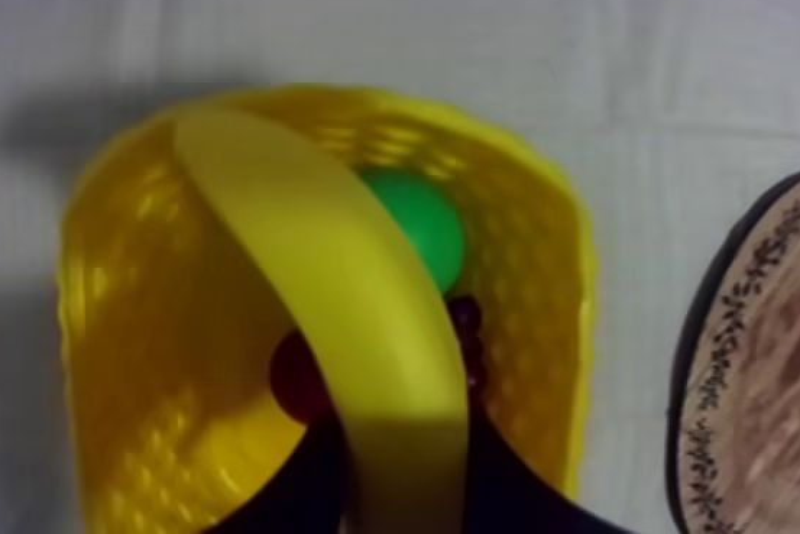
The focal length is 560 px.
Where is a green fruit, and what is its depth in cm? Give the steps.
Position in the image: (421, 222)
Edges: (392, 170), (461, 269)
Span in pixels = √((461 − 392)² + (269 − 170)²) = 121 px
Physical span ≈ 5.2 cm
Depth = focal length × physical span ÷ span in pixels = 560 × 5.2 ÷ 121 = 24.1 cm
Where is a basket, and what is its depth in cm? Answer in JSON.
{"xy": [117, 280], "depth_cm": 19.0}
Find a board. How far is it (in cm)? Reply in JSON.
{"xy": [783, 368], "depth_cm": 30.3}
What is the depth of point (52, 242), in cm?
27.6
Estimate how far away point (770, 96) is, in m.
0.29
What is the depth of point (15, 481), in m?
0.29
